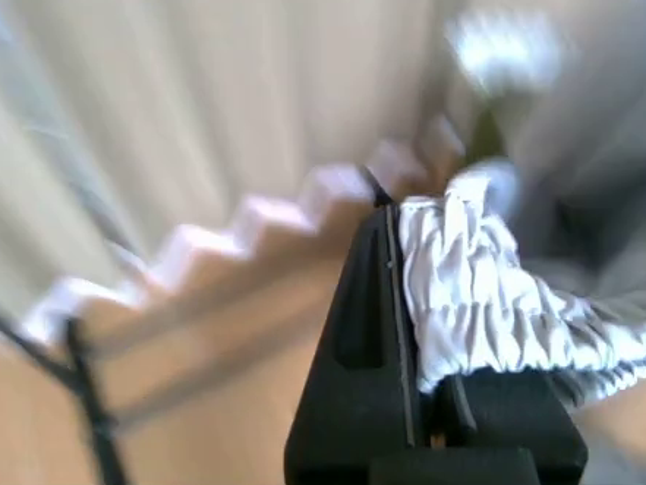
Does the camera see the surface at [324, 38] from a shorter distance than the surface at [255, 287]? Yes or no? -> Yes
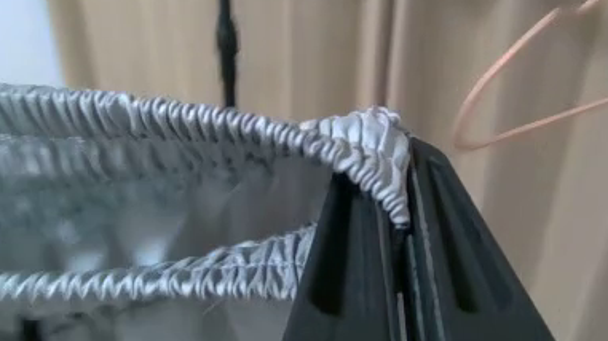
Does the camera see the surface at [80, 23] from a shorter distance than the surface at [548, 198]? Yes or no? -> No
